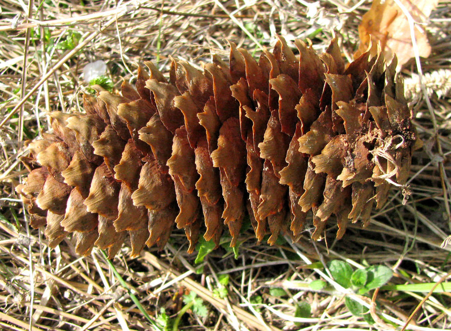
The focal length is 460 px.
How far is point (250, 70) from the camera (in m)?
0.115
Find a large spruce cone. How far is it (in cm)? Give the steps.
Pixel: (225, 150)
Edge pixels: (17, 189), (409, 118)
Size in pixels = sqrt((409 - 17)^2 + (189 - 118)^2) = 398 px
Actual size ≈ 10.0 cm
Distance from the camera = focal length * actual size / size in pixels = 460 * 10.0 / 398 = 11.6 cm
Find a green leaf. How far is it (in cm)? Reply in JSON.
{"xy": [377, 276], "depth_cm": 13.4}
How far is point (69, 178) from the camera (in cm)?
11.3
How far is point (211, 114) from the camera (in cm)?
11.3
